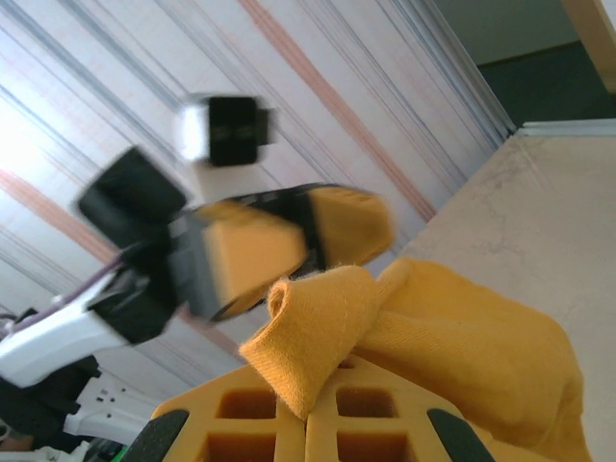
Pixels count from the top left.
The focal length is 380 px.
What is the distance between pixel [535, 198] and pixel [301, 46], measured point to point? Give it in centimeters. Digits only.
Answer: 49.9
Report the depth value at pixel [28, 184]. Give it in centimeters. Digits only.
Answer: 66.5
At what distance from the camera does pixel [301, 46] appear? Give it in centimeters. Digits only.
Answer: 72.0
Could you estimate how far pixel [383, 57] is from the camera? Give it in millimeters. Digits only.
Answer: 760
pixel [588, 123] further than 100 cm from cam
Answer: no
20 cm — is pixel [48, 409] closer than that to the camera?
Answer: no
